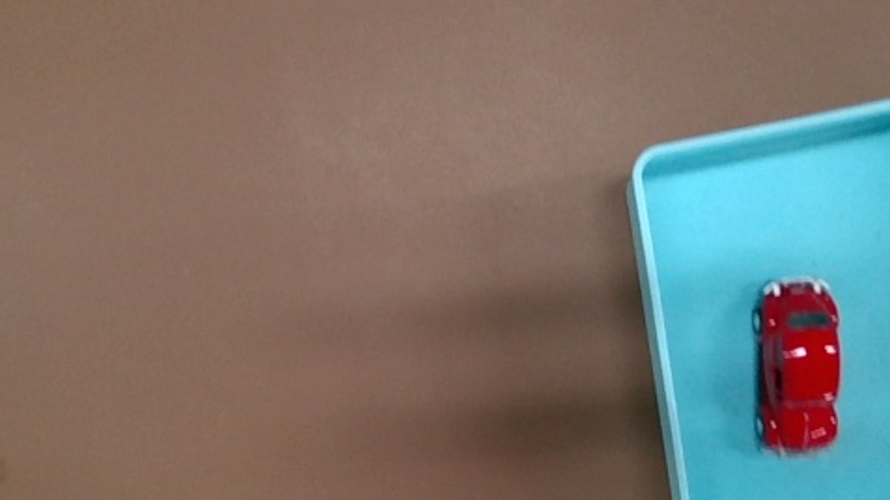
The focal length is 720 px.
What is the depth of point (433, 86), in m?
0.465
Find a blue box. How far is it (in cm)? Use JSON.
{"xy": [663, 403], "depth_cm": 42.4}
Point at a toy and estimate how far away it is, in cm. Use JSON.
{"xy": [797, 364], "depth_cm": 43.4}
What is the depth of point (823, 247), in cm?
45.4
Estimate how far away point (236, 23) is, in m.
0.472
